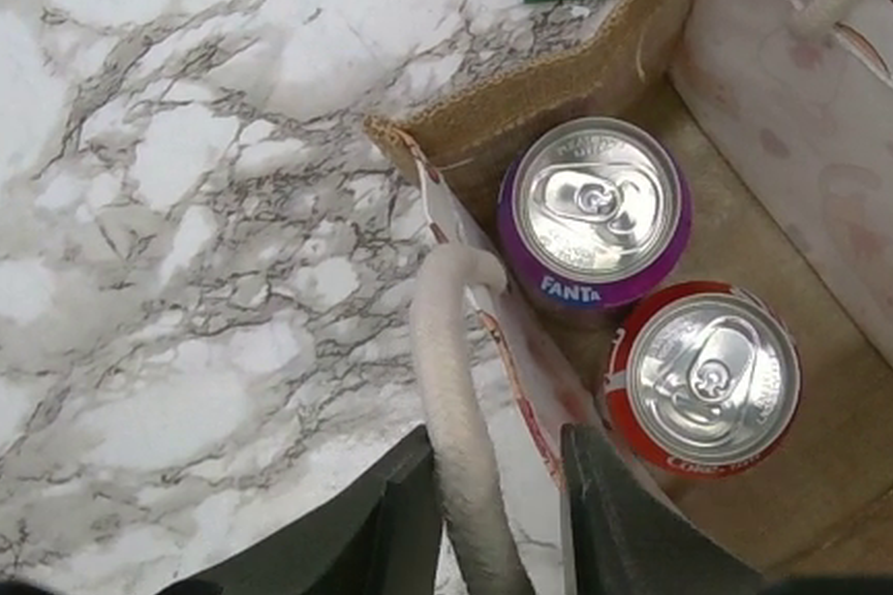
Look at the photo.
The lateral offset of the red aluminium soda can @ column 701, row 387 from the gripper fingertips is 0.06 metres to the right.
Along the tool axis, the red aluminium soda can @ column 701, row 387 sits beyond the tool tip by 0.07 metres.
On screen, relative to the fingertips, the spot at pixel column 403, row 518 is lower.
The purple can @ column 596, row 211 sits 0.13 metres from the gripper's fingertips.
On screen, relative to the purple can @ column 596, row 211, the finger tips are lower.
